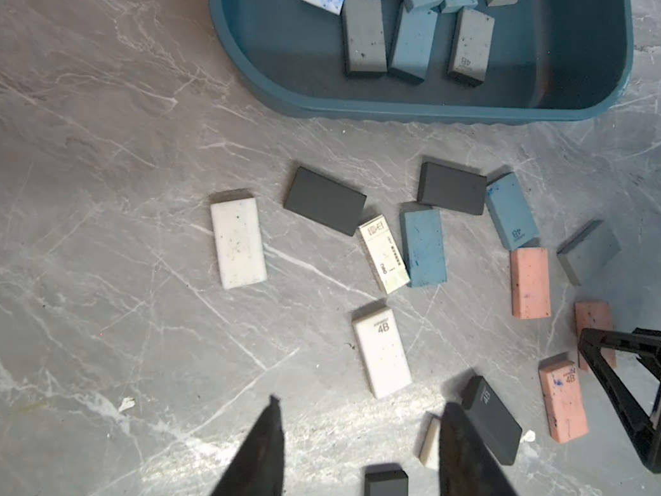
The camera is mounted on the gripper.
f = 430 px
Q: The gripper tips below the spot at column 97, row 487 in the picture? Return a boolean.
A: False.
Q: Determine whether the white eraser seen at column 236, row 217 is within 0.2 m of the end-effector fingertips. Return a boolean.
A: True
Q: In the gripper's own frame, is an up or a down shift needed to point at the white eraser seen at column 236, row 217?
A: Down.
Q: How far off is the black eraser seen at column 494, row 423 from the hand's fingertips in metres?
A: 0.21 m.
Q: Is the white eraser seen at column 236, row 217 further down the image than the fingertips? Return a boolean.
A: False.
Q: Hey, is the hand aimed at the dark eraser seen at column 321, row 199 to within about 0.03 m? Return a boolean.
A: False
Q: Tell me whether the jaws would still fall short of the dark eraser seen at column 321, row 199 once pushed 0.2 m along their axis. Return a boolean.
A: False
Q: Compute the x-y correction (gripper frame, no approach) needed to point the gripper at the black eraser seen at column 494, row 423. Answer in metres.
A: Right: 0.08 m and down: 0.16 m.
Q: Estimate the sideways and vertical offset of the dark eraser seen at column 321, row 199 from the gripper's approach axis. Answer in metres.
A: Left: 0.03 m and down: 0.03 m.
